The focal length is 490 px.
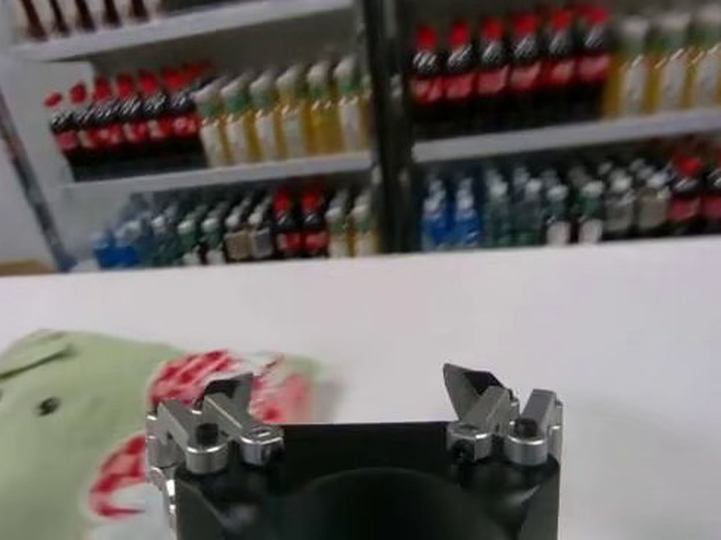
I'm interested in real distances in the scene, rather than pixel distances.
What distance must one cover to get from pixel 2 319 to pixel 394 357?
0.434 meters

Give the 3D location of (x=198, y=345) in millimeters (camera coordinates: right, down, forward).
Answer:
(-142, 67, 422)

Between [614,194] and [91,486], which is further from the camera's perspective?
[614,194]

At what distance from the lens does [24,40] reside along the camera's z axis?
1.202m

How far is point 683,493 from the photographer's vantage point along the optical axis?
0.829 ft

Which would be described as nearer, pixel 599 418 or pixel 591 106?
pixel 599 418

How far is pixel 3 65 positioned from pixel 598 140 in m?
1.521

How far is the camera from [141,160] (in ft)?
4.248

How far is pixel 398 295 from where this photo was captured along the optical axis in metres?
0.449

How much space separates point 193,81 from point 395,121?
0.572 meters

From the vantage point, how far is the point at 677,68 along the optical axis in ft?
3.418

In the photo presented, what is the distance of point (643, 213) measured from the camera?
1.159 metres

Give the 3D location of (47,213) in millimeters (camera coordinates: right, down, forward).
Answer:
(-874, -158, 1316)

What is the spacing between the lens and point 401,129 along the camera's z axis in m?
1.088

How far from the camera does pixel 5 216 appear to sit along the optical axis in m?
2.124

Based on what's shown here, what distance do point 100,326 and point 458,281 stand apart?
35.3cm

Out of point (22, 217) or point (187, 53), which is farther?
point (22, 217)

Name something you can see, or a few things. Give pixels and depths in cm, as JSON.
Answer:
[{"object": "shirt", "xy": [25, 432], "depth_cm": 33.8}]
